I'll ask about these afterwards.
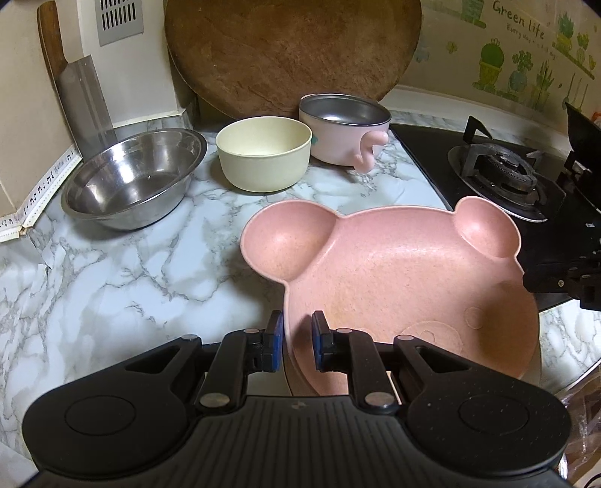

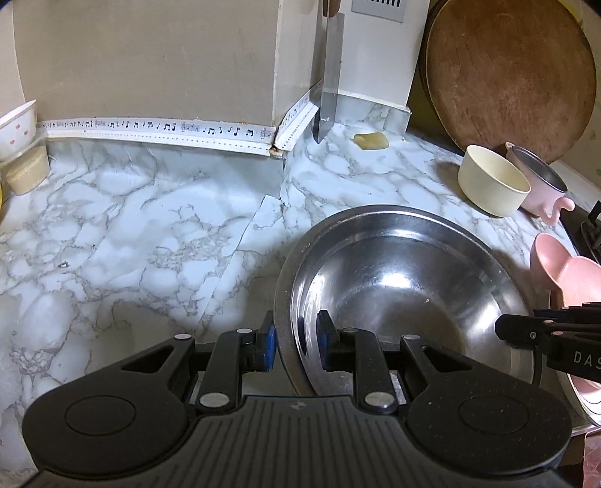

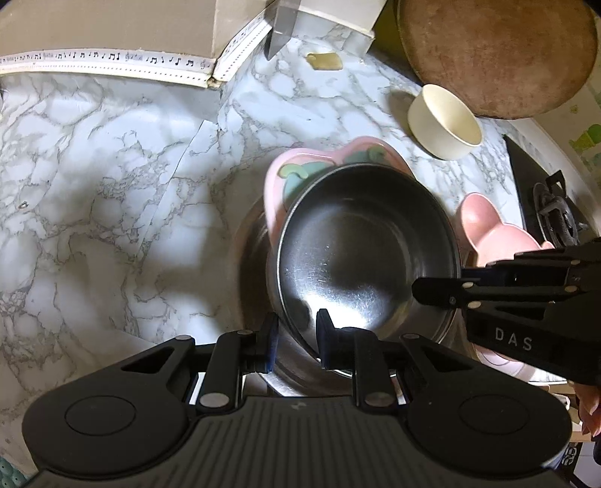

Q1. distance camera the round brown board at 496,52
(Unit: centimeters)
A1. 27.9 centimeters.

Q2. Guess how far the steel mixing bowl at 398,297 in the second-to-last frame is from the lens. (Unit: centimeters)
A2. 20.9 centimeters.

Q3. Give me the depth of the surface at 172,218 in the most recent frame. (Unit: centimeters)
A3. 23.1 centimeters.

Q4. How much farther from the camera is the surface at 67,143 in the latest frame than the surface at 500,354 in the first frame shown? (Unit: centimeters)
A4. 6.6 centimeters.

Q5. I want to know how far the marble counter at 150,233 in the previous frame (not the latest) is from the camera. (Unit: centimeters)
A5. 24.7 centimeters.

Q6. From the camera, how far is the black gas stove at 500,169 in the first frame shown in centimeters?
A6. 32.0 centimeters.

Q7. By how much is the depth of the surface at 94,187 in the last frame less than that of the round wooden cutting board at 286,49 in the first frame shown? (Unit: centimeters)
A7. 11.2 centimeters.

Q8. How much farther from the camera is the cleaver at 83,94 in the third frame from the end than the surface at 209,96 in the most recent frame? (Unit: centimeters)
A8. 3.6 centimeters.

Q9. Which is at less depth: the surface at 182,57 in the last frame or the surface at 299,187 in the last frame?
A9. The surface at 299,187 in the last frame.

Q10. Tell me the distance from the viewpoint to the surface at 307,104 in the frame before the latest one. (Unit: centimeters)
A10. 33.9 centimeters.

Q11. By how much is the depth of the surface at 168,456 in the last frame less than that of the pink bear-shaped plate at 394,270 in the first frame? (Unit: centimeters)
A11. 16.3 centimeters.

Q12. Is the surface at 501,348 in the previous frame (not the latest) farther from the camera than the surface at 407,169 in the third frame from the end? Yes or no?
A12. No.

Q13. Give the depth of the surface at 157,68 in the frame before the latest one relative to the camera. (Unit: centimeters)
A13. 21.6 centimeters.

